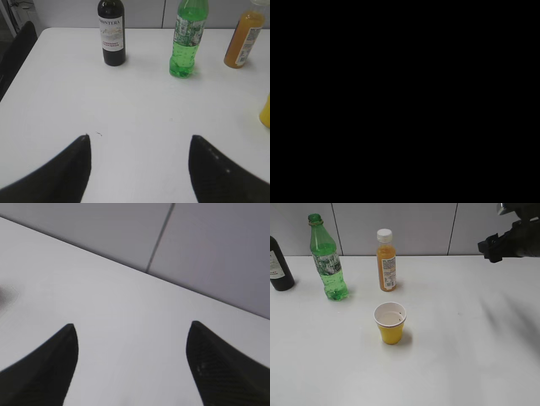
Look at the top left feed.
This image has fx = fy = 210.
Prompt: Find the distance between the spot at pixel (199, 29) and the camera.
Response: 16.6 in

Prompt: What distance is the green bottle at (184, 42) from the camera at?
Response: 17.5 in

Prompt: Range to the spot at pixel (168, 13)?
Response: 25.8 in

Prompt: What's nearer the camera in this picture, the spot at pixel (199, 62) or the spot at pixel (223, 176)?
Response: The spot at pixel (223, 176)

